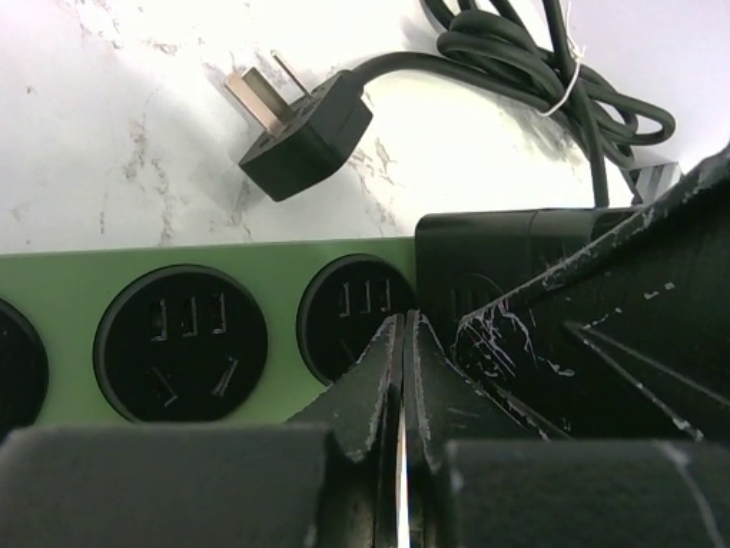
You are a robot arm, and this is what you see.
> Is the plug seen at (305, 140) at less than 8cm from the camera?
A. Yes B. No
B.
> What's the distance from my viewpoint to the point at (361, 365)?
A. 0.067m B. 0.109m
B.
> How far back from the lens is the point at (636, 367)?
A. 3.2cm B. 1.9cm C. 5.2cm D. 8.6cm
D.
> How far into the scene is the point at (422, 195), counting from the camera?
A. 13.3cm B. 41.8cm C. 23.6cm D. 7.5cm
C.
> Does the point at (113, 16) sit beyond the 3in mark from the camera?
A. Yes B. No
A.
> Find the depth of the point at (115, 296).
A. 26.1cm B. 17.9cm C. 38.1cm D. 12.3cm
D.
